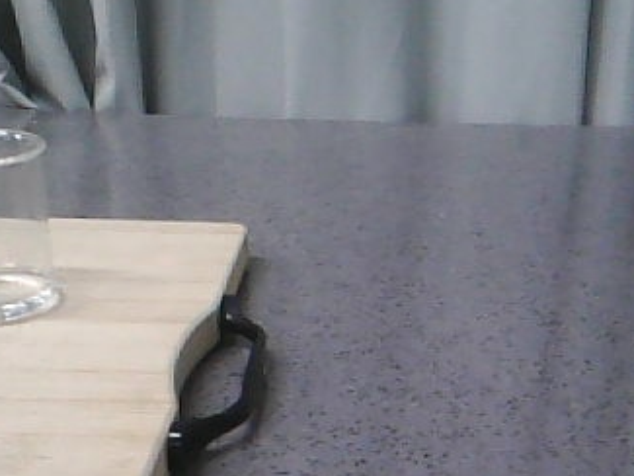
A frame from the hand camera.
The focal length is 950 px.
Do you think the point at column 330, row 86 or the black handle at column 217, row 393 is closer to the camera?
black handle at column 217, row 393
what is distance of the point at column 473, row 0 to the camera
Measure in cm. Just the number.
74.2
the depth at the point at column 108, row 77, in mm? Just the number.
765
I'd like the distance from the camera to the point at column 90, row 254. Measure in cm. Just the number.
42.0
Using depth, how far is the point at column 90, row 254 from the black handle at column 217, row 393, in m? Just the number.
0.115
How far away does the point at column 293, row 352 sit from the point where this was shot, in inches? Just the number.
14.5
